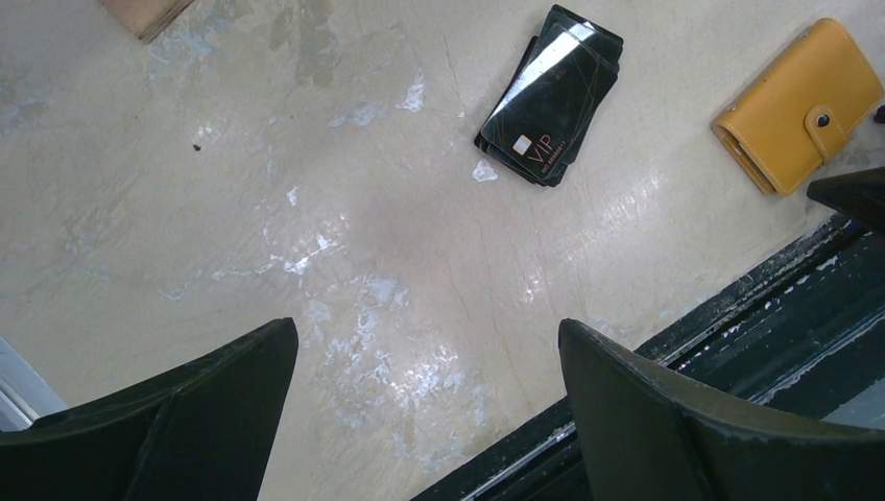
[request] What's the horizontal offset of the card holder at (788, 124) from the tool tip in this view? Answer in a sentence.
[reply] Centering the tool tip on the card holder at (788, 124) calls for a sideways translation of 250 mm right.
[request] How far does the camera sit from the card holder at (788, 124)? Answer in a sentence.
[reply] The card holder at (788, 124) is at a depth of 316 mm.
